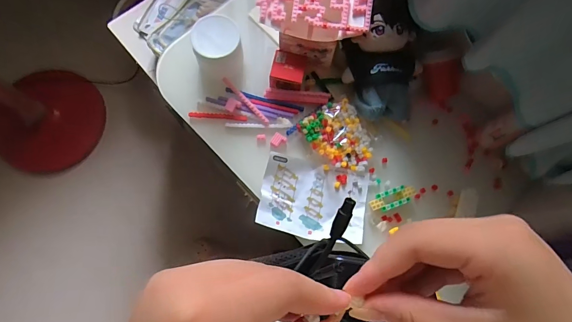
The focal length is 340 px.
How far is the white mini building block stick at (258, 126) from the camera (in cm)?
55.6
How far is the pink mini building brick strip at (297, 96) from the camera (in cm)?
56.9
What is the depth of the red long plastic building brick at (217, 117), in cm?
55.6
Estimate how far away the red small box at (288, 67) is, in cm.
55.9
